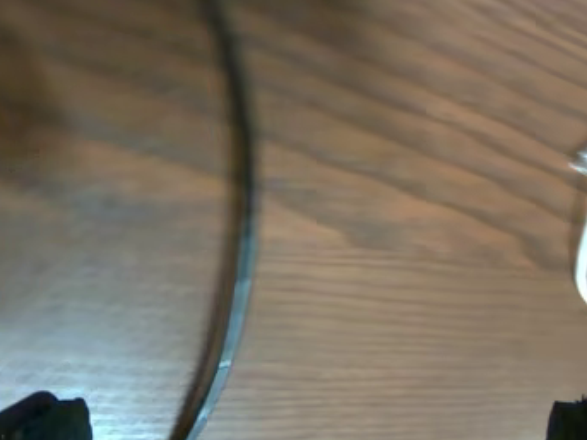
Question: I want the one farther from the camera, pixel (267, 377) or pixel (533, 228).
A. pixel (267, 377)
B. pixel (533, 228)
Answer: B. pixel (533, 228)

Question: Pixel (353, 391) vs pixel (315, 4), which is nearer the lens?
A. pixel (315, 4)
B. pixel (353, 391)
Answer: A. pixel (315, 4)

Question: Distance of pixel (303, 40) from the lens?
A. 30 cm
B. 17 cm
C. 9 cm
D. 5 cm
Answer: B. 17 cm

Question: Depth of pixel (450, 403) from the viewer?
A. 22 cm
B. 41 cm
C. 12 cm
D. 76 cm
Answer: A. 22 cm

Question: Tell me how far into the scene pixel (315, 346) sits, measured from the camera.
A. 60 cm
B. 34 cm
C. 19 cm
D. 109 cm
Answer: C. 19 cm

